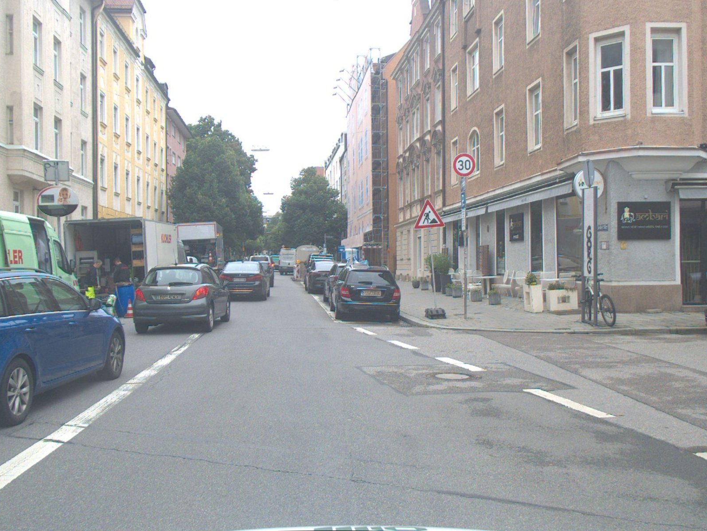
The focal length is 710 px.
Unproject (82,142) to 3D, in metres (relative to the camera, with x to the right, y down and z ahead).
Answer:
(-15.29, -6.63, 39.82)

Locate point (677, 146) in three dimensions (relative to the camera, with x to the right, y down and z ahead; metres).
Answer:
(7.94, -2.79, 17.73)

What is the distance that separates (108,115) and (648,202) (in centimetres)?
3665

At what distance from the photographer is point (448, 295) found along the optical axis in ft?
92.6

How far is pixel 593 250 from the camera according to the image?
16.1m

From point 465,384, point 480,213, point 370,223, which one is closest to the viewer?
point 465,384

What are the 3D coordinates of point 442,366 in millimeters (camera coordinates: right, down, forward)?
(1305, 1412, 10531)

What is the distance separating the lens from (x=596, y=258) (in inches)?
628

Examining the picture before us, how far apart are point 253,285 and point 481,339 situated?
13381 mm

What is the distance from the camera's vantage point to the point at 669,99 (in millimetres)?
18366

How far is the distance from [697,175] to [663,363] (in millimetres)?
9578

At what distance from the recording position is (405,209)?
47.8 m

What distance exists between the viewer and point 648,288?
1829 cm

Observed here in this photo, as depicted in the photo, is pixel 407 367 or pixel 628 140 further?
pixel 628 140

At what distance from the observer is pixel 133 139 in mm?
52912

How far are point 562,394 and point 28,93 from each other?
27.5 meters

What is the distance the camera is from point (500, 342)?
44.9 ft

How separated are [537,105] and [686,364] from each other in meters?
15.0

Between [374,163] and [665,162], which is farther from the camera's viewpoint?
[374,163]

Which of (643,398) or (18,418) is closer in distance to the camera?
(18,418)

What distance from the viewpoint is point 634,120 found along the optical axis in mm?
17809

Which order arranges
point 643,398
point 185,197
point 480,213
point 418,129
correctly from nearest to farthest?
point 643,398
point 480,213
point 418,129
point 185,197

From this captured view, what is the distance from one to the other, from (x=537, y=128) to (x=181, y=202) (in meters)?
44.4
